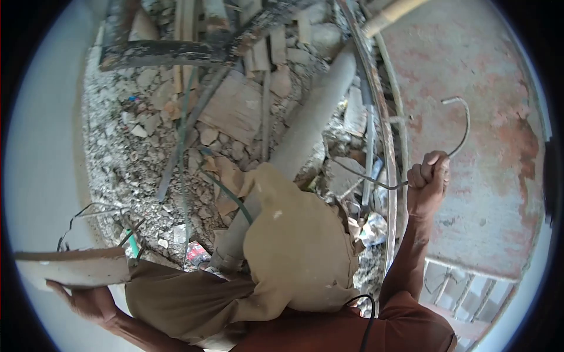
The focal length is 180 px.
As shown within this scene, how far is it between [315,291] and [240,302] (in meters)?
0.177

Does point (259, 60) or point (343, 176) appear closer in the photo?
point (259, 60)

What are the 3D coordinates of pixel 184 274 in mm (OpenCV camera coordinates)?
(-199, 192, 298)

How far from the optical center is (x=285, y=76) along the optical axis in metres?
0.504

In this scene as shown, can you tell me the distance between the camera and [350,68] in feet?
1.546

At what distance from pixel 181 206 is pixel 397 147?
2.881 ft

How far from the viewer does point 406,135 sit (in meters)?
0.512

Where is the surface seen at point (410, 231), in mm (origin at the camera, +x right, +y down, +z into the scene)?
(258, 100, 284)

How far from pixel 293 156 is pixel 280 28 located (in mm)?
403

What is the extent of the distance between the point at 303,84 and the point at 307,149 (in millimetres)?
259

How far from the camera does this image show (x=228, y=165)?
0.519m

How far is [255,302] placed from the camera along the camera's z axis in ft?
0.885

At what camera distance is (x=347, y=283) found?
0.234 m

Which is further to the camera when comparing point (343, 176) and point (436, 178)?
point (343, 176)

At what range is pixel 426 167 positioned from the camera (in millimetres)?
235

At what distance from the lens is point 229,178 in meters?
0.519

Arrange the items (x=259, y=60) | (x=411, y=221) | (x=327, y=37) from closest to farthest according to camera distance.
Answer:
(x=411, y=221) → (x=259, y=60) → (x=327, y=37)

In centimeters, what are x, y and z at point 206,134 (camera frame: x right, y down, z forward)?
(-22.1, -14.1, 49.4)

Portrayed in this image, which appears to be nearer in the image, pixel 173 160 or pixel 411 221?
pixel 411 221

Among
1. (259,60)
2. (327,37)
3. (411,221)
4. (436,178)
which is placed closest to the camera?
(436,178)

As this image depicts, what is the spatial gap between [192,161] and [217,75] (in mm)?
274

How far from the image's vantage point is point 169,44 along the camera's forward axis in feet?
0.588

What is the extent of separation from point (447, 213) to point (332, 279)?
1.694 feet
